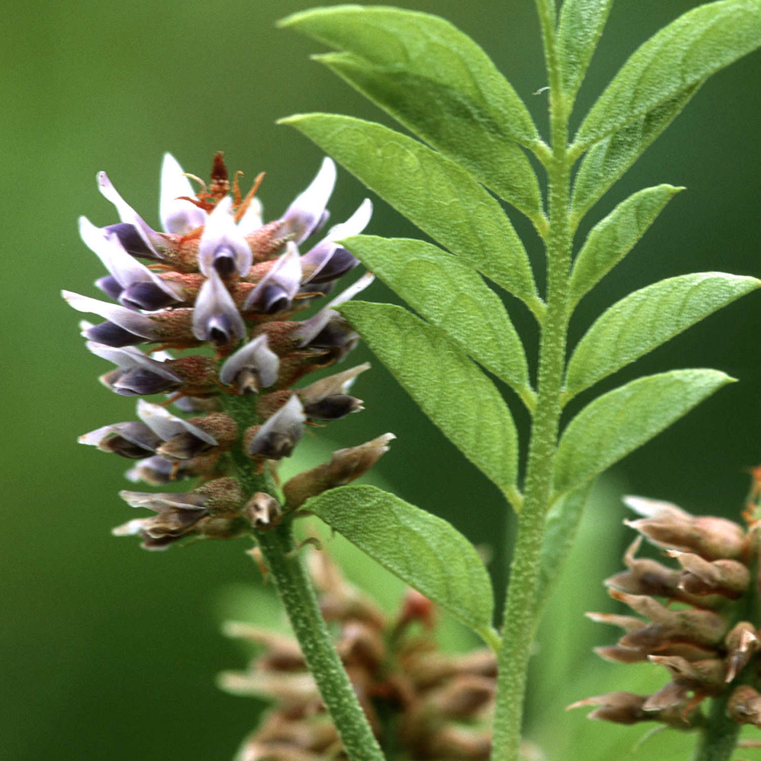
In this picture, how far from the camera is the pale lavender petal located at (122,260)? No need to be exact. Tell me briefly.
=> Somewhere near 156mm.
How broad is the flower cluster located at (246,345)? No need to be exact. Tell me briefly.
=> 28mm wide.
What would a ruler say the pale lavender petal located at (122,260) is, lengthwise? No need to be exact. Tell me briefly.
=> About 12mm, I think.
